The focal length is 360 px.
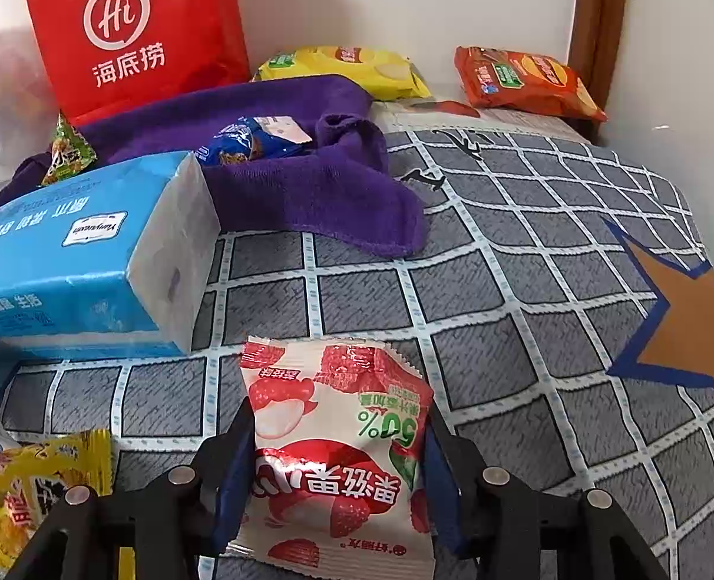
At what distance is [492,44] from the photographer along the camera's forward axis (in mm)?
392

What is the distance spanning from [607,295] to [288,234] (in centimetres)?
17.1

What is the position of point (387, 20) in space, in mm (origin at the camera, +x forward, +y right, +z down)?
(369, 44, -343)

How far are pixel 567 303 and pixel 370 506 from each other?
0.423 feet

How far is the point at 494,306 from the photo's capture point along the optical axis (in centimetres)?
15.1

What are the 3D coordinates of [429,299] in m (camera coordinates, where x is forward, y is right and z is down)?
(0.156, 0.031, 0.004)

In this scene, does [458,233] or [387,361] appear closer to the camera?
[387,361]

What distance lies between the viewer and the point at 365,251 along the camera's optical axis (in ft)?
0.585

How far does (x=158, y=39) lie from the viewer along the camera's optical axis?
0.858 feet

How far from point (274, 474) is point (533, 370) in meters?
0.102

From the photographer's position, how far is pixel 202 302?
157mm

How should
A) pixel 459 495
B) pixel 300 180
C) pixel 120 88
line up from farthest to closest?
pixel 120 88, pixel 300 180, pixel 459 495

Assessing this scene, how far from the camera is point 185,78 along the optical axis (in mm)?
298

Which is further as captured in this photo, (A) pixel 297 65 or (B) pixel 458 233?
(A) pixel 297 65

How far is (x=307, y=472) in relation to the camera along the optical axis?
3.32 inches

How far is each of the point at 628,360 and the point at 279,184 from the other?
0.609 ft

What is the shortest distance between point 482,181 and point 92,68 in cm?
41.0

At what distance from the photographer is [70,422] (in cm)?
11.1

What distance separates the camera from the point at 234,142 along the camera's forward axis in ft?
0.721

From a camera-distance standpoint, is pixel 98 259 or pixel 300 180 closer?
pixel 98 259

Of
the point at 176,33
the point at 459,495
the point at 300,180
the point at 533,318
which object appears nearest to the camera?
the point at 459,495

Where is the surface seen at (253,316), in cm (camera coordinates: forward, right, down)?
(15.2, -4.4, 1.1)

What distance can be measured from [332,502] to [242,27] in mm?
491
